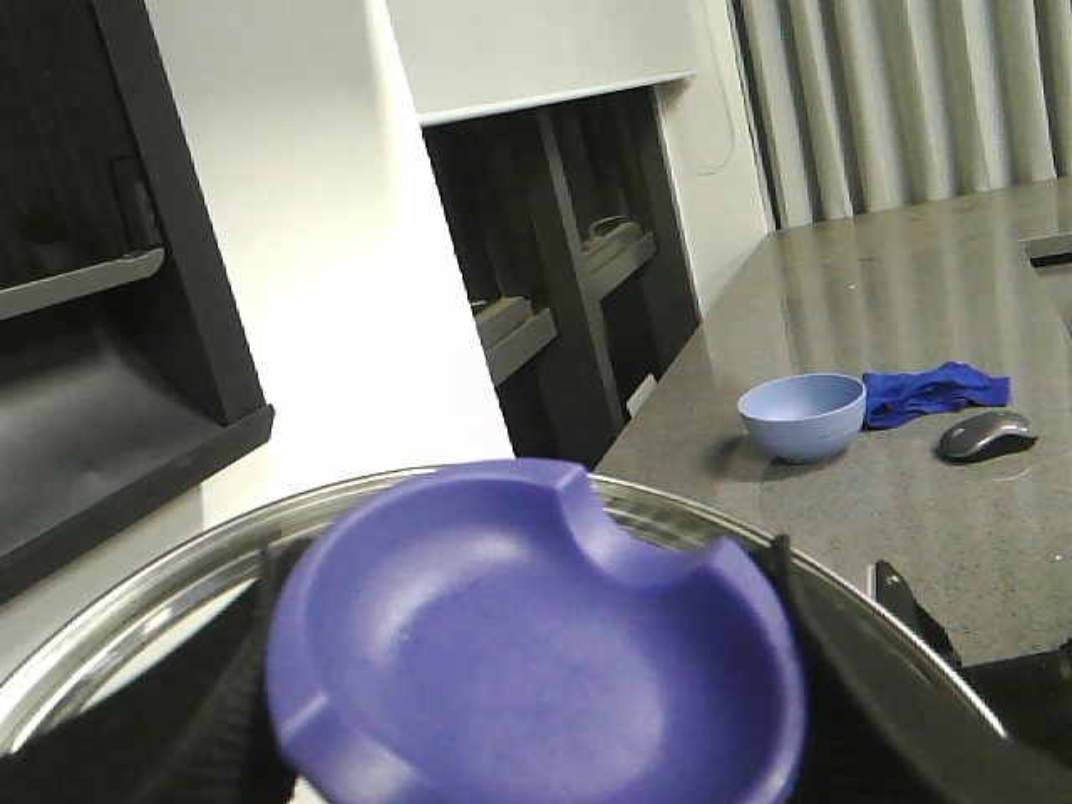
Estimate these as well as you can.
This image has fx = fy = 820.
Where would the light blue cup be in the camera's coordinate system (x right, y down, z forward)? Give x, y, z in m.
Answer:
(0.325, 0.061, 1.016)
